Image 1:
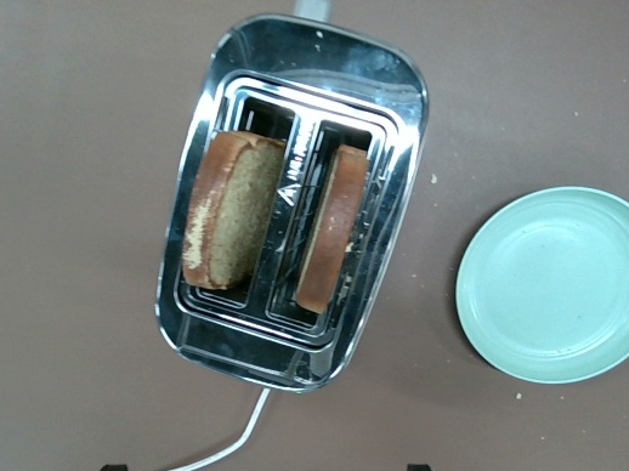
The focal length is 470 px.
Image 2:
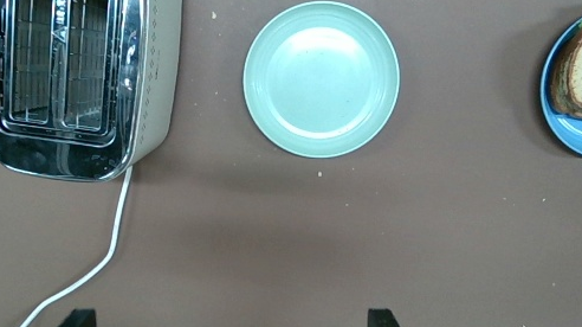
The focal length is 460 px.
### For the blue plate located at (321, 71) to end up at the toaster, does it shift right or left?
left

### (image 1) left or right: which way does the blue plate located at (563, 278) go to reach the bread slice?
left

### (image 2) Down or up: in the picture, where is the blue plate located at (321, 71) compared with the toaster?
down

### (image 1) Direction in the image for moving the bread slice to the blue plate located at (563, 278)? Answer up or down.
down

